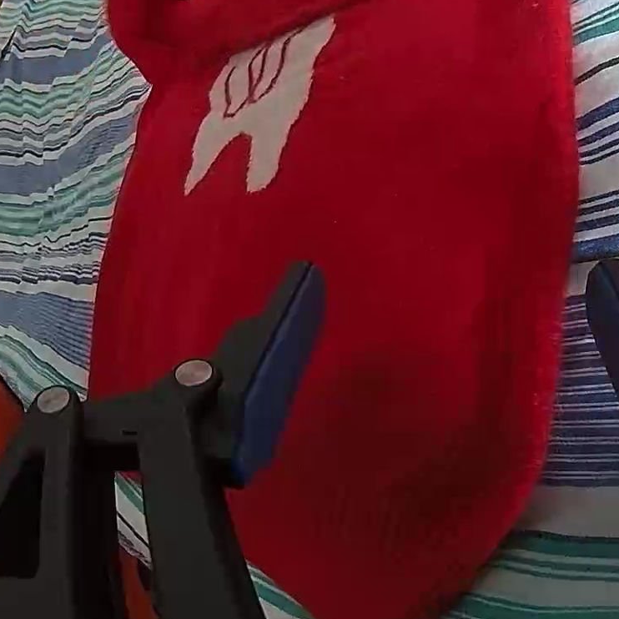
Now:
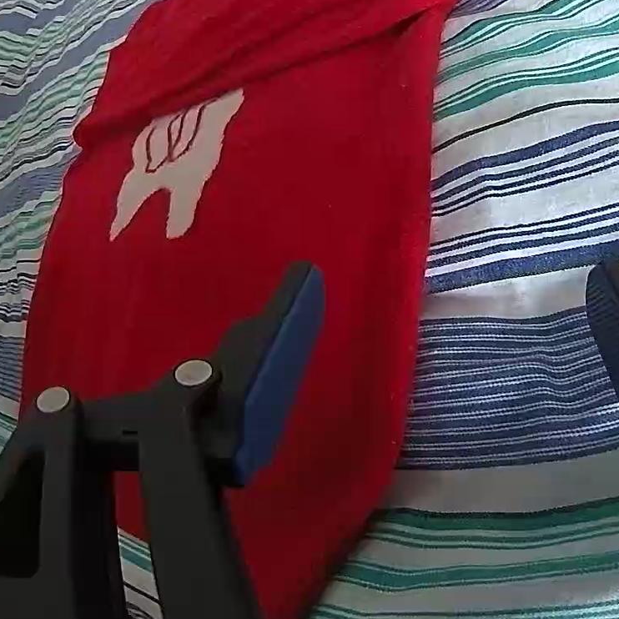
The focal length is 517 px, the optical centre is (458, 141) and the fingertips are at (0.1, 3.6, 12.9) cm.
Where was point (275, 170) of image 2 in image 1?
[376, 109]
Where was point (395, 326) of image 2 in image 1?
[535, 305]
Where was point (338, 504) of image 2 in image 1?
[458, 527]
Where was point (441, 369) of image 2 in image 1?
[595, 362]
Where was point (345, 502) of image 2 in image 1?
[467, 525]
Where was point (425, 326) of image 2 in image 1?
[573, 305]
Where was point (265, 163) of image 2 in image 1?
[363, 102]
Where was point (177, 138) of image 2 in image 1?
[258, 77]
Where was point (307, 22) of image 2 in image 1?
out of view
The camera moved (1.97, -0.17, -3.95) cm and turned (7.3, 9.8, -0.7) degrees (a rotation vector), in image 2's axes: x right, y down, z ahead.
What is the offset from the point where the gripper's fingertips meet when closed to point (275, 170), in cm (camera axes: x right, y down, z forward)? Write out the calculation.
Match in image 1: (376, 109)
Lens distortion: small
Corrected for the turn = (376, 109) rotated by (-7.3, -9.8, 0.7) degrees = (282, 174)
Parallax in x = 282 - 275 = 7 px, too small to triangulate
Depth ≈ 24.0 cm
Right of the camera ≈ -8.9 cm
Down from the camera ≈ 1.4 cm
Offset = (right, down, depth) - fingertips = (-8.9, 1.4, 24.0) - (0.1, 3.6, 12.9) = (-9.0, -2.2, 11.1) cm
If I closed now, would that point be between the fingertips? no
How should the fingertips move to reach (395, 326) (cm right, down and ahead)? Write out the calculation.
Match in image 1: (535, 305)
Lens distortion: small
Corrected for the turn = (535, 305) rotated by (-7.3, -9.8, 0.7) degrees = (445, 379)
Parallax in y = 379 - 326 = 53 px
Pixels from centre = 379 - 141 = 238 px
Depth = (focal length · move down - pixels from centre · move ahead) / parallax = (517 · (-0.17) - 238 · (-3.95)) / 53 = (-87.89 - (-940.1)) / 53 = 852.21 / 53 = 16.1 cm
Right of the camera ≈ -2.1 cm
Down from the camera ≈ 6.1 cm
Offset = (right, down, depth) - fingertips = (-2.1, 6.1, 16.1) - (0.1, 3.6, 12.9) = (-2.2, 2.5, 3.2) cm
If I closed now, would that point be between the fingertips? no
